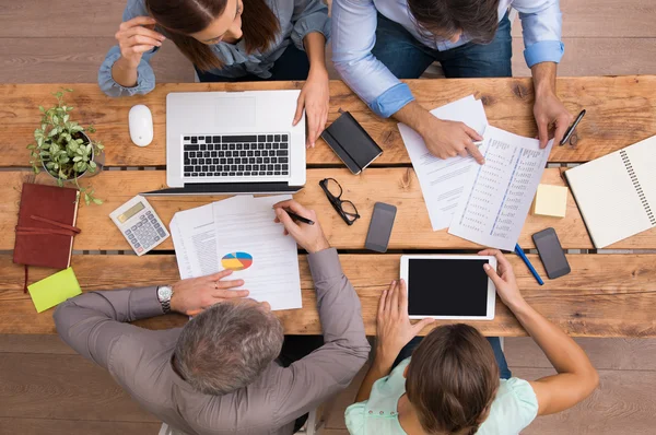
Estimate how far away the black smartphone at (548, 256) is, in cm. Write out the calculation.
Opposite edges: (541, 229), (560, 276)
Actual size parallel to the image plane ≈ 13.9 cm
Size in pixels = sqrt((560 - 541)^2 + (276 - 229)^2) = 51 px
Focal length ≈ 510 px
Depth = focal length * actual size / size in pixels = 510 * 13.9 / 51 = 139.0 cm
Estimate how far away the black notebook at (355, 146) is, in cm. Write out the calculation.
Opposite edges: (332, 121), (370, 164)
Actual size parallel to the image plane ≈ 16.3 cm
Size in pixels = sqrt((370 - 332)^2 + (164 - 121)^2) = 57 px
Depth = focal length * actual size / size in pixels = 510 * 16.3 / 57 = 145.8 cm
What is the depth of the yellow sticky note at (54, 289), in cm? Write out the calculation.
Opposite edges: (31, 300), (77, 279)
Actual size parallel to the image plane ≈ 14.5 cm
Size in pixels = sqrt((77 - 31)^2 + (300 - 279)^2) = 51 px
Depth = focal length * actual size / size in pixels = 510 * 14.5 / 51 = 145.0 cm
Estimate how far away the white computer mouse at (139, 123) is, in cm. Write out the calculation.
Opposite edges: (139, 104), (142, 147)
Actual size parallel to the image plane ≈ 12.5 cm
Size in pixels = sqrt((142 - 139)^2 + (147 - 104)^2) = 43 px
Depth = focal length * actual size / size in pixels = 510 * 12.5 / 43 = 148.3 cm
